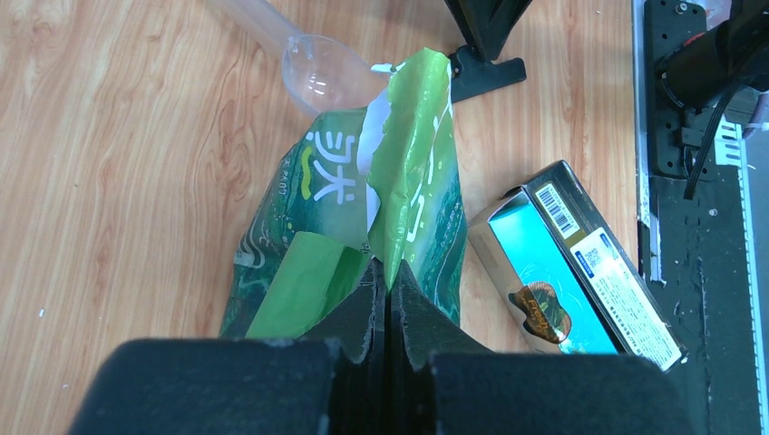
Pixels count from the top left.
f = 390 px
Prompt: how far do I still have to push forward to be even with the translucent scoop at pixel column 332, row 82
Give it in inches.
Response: 8.3

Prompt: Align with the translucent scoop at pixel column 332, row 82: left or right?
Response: left

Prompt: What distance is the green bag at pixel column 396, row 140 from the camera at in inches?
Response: 5.2

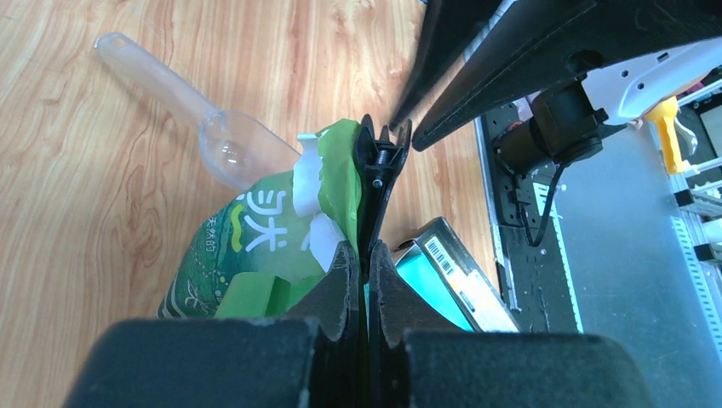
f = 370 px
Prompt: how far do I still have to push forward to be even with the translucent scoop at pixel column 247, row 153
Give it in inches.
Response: 6.4

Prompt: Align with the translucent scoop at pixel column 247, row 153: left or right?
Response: left

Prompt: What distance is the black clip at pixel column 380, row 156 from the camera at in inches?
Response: 6.2

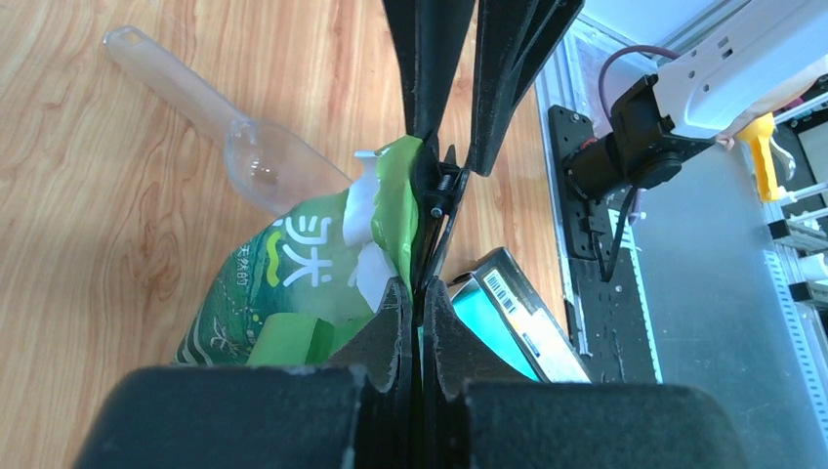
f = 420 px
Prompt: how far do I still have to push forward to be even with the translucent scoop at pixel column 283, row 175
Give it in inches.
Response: 6.4

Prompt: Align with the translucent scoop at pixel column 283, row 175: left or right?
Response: left

